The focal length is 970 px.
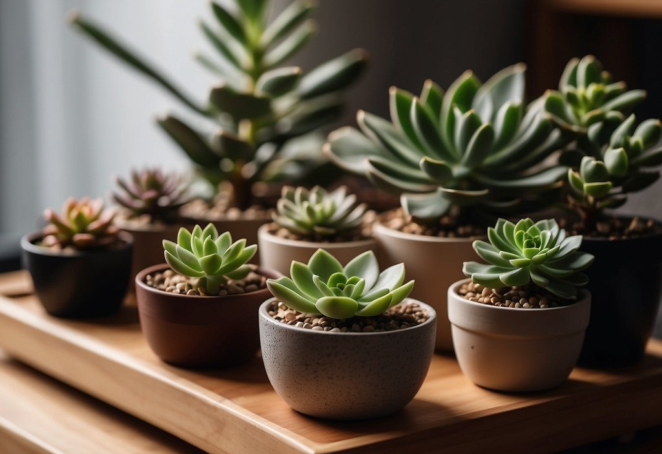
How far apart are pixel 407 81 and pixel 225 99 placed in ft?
1.97

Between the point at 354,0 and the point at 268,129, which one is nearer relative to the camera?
the point at 268,129

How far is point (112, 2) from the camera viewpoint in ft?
5.71

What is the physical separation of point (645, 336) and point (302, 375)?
34 centimetres

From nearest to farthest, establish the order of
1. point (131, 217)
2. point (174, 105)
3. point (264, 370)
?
point (264, 370)
point (131, 217)
point (174, 105)

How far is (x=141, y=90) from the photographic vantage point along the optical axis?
5.63 ft

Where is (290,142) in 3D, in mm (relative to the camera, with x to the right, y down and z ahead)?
(-52, -107, 1231)

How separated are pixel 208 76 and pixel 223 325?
0.82 m

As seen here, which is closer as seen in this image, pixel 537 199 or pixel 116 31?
pixel 537 199

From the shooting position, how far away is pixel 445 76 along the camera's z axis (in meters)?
1.60

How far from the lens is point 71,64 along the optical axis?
186 centimetres

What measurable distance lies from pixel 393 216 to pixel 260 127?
0.74ft

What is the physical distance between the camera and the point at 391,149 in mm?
890

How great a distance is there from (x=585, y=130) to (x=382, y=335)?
0.30 m

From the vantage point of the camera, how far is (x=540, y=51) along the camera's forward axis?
1.68 metres

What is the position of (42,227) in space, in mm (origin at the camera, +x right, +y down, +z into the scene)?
(-339, 1, 1141)

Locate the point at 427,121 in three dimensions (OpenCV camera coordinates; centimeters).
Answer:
(8, -9, 84)

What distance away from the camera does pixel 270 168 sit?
116cm

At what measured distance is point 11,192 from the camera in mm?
1940

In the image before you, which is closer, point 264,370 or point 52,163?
point 264,370

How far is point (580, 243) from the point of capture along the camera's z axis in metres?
0.74

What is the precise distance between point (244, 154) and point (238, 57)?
128 mm

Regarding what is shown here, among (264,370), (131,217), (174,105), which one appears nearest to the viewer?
(264,370)
